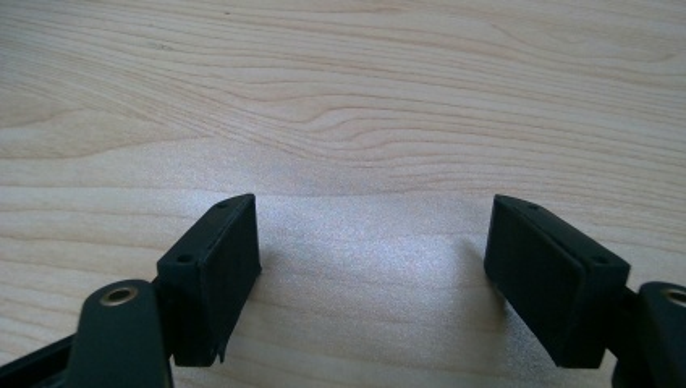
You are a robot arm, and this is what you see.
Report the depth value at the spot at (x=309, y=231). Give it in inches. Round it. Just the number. 4
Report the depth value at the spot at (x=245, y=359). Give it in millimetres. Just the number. 91
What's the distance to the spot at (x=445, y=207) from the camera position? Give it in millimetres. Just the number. 113
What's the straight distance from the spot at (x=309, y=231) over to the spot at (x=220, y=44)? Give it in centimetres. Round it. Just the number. 10
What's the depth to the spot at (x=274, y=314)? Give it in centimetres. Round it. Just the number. 10
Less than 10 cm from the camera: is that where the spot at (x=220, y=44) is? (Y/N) N
